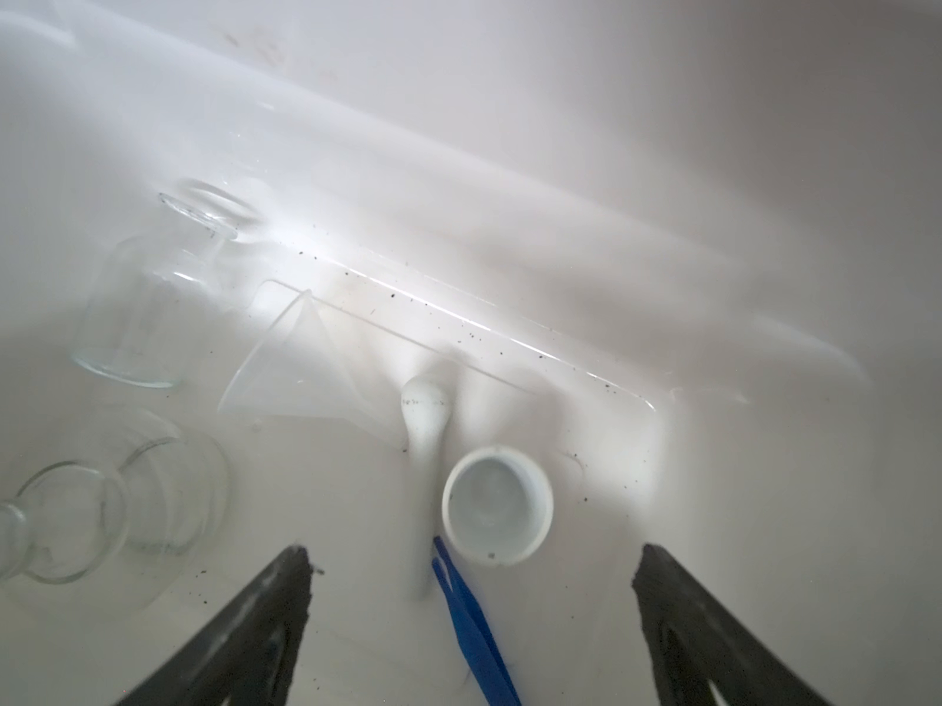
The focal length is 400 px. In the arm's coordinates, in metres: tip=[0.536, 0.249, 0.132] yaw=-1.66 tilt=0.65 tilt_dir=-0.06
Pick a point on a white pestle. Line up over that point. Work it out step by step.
White pestle: pixel (427, 408)
Where the gripper would land: (474, 497)
Gap right in the image ≈ -0.024 m
Gap up in the image ≈ 0.041 m
Image right, in the arm's axes = (cos(yaw), sin(yaw)) = (cos(-1.66), sin(-1.66)) = (-0.089, -0.996)
Image up, in the arm's axes = (-sin(yaw), cos(yaw)) = (0.996, -0.089)
Move = gap right × image right + gap up × image up = -0.024 × (-0.089, -0.996) + 0.041 × (0.996, -0.089) = (0.043, 0.020) m
Target = tip + move = (0.536, 0.249) + (0.043, 0.020) = (0.579, 0.269) m
Distance to move = √(0.043² + 0.020²) = 0.047 m
Already lined up (within 0.02 m)? 0.047 ≥ 0.02, so no
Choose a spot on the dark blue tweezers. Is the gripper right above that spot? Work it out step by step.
Dark blue tweezers: pixel (474, 636)
Where the gripper would land: (474, 497)
Gap right in the image ≈ -0.001 m
Gap up in the image ≈ -0.059 m
Image right, in the arm's axes = (cos(yaw), sin(yaw)) = (cos(-1.66), sin(-1.66)) = (-0.089, -0.996)
Image up, in the arm's axes = (-sin(yaw), cos(yaw)) = (0.996, -0.089)
Move = gap right × image right + gap up × image up = -0.001 × (-0.089, -0.996) + (-0.059) × (0.996, -0.089) = (-0.059, 0.006) m
Target = tip + move = (0.536, 0.249) + (-0.059, 0.006) = (0.477, 0.255) m
Distance to move = √((-0.059)² + 0.006²) = 0.059 m
Lined up (within 0.02 m)? 0.059 ≥ 0.02, so no
